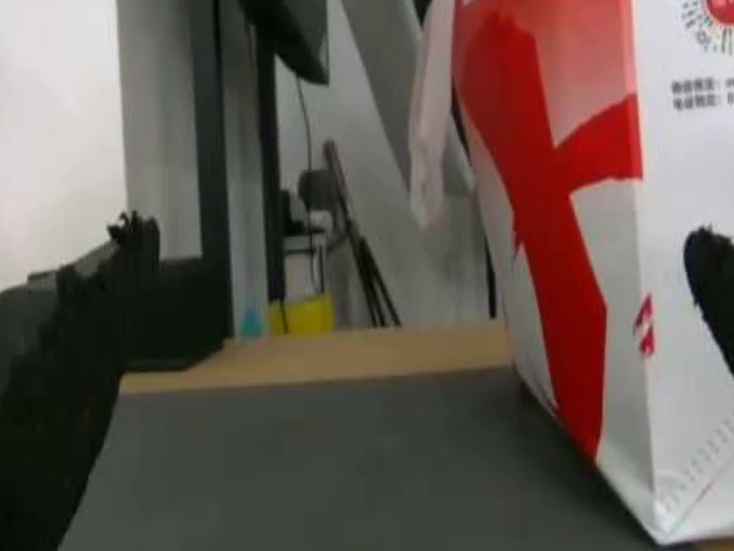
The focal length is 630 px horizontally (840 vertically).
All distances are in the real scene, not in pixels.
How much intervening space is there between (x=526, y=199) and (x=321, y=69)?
3.913 feet

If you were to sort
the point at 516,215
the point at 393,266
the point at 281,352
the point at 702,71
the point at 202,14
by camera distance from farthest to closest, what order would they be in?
the point at 393,266 → the point at 202,14 → the point at 281,352 → the point at 516,215 → the point at 702,71

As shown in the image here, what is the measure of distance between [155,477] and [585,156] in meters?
0.319

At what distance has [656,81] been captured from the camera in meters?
0.286

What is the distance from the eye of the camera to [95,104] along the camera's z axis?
87.6 cm

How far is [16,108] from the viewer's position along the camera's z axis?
34.67 inches

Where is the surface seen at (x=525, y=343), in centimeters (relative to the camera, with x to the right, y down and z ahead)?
(9.9, 3.2, 39.5)

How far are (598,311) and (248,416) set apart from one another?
1.063 feet

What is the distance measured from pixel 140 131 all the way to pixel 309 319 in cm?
35.7

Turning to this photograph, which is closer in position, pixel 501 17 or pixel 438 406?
pixel 501 17

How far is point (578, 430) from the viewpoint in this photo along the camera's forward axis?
0.330 m

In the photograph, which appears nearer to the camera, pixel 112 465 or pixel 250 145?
pixel 112 465

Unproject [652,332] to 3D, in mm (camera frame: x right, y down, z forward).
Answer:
(130, 19, 285)

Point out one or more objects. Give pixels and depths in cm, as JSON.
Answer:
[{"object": "bag", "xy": [725, 166], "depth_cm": 28.0}]

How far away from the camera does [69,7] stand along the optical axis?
34.31 inches

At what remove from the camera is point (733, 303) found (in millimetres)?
106

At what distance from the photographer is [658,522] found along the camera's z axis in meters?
0.286

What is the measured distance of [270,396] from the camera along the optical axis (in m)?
0.589
